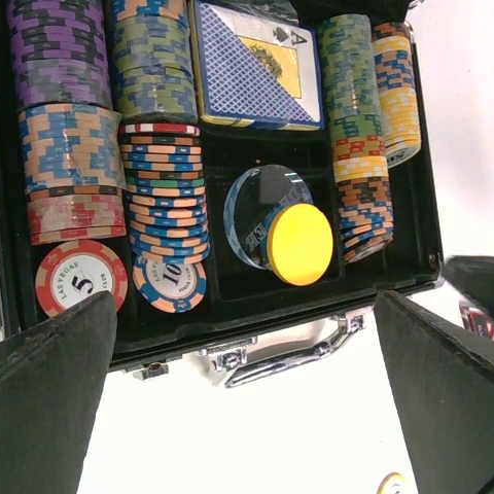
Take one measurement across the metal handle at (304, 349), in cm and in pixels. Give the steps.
Actual span ≈ 9.7 cm
Opposite edges: (230, 387), (364, 320)
Span in the image = √((364 − 230)² + (387 − 320)²) = 150 px
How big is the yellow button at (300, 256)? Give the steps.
Actual span ≈ 4.9 cm
Opposite edges: (300, 204), (300, 285)
Span in the image = 285 − 204 = 81 px
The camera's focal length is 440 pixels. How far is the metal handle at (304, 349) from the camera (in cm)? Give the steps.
Depth = focal length × actual span / span in the image = 440 × 9.7 / 150 = 28.5 cm
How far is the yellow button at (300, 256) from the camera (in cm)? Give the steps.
Depth = focal length × actual span / span in the image = 440 × 4.9 / 81 = 26.6 cm
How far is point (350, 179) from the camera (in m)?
0.29
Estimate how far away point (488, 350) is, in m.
0.09
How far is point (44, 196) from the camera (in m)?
0.18
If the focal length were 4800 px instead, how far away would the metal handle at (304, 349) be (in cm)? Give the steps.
Depth = focal length × actual span / span in the image = 4800 × 9.7 / 150 = 310.4 cm
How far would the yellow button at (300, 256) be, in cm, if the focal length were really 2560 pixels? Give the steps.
Depth = focal length × actual span / span in the image = 2560 × 4.9 / 81 = 154.9 cm
